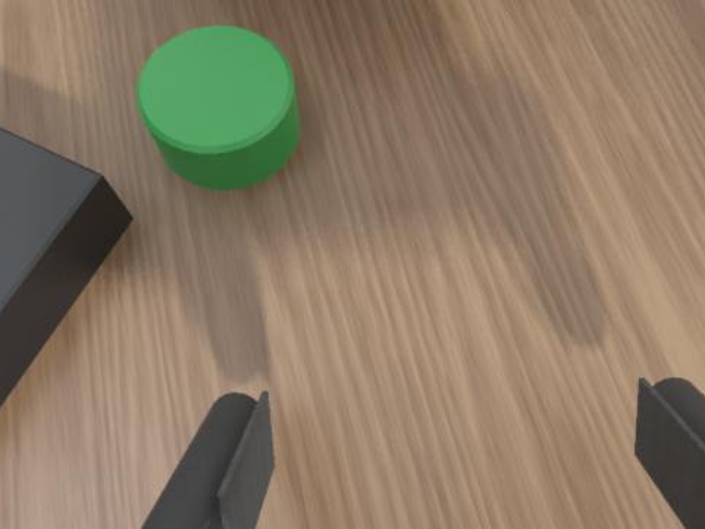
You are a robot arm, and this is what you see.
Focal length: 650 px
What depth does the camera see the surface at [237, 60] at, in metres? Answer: The depth is 0.167 m.
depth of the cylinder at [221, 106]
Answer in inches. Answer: Depth: 6.4 in.
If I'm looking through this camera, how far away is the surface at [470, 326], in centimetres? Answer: Around 16.1 cm.
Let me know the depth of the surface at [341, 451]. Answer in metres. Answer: About 0.150 m from the camera.
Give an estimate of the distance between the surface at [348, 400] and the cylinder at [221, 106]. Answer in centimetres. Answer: I'd say 7.8 cm.
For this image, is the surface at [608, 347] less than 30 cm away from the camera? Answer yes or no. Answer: yes
